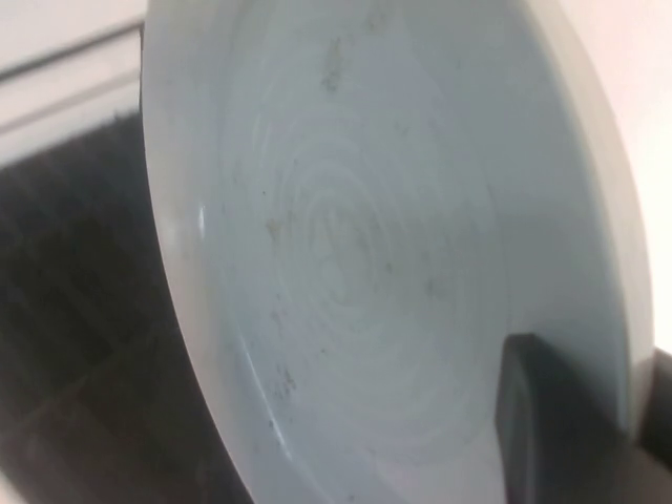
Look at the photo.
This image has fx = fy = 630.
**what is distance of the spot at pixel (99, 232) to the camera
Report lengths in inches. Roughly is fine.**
Approximately 21 inches.

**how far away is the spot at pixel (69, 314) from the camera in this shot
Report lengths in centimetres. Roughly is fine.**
Approximately 49 centimetres.

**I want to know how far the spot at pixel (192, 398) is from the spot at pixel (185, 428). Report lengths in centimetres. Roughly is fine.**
Approximately 2 centimetres.

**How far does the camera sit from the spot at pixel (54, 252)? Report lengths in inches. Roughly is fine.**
Approximately 20 inches.

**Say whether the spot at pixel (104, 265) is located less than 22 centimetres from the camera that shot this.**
No.

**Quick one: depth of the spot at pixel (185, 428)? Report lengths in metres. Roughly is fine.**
Approximately 0.47 metres.

